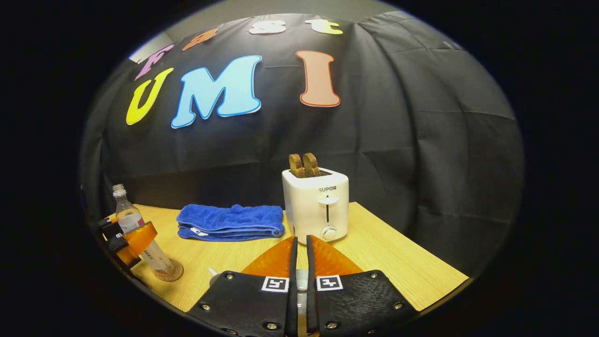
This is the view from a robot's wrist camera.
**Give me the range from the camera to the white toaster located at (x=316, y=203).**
259 mm.

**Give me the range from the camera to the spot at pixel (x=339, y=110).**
477 mm.

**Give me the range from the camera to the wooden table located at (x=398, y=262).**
172 mm.

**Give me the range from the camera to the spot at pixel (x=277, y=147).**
454 mm.

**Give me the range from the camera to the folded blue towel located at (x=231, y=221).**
348 mm.

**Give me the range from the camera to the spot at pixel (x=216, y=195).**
435 mm.

